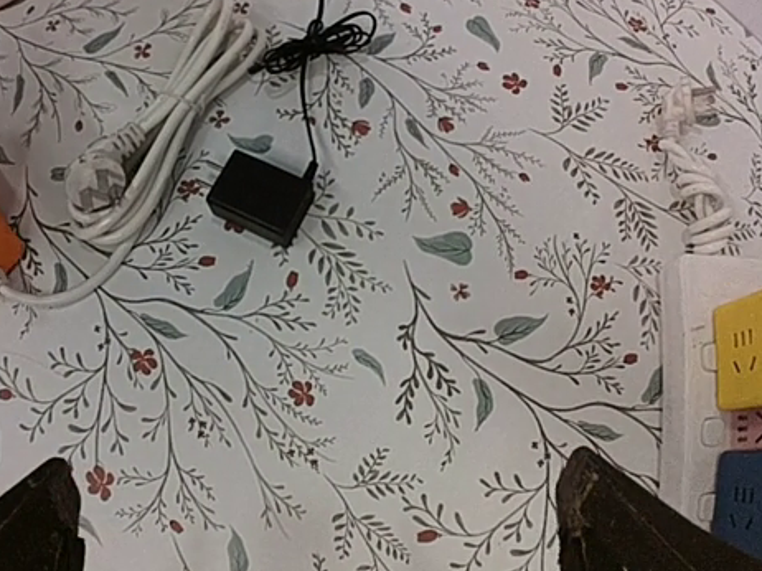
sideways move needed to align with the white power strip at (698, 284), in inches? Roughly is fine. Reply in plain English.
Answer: The left/right gap between the gripper fingers and the white power strip at (698, 284) measures 9 inches to the right.
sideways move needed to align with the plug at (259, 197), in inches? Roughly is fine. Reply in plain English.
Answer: The left/right gap between the gripper fingers and the plug at (259, 197) measures 1 inch to the left.
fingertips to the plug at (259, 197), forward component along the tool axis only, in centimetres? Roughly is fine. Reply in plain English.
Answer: To be level with the plug at (259, 197), the gripper must still advance 21 centimetres.
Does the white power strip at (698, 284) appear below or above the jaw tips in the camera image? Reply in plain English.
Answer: In the camera image, the white power strip at (698, 284) is above the jaw tips.
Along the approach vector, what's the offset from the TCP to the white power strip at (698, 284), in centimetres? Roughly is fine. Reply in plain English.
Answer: Along where the gripper points, the separation between its tips and the white power strip at (698, 284) is 16 centimetres.
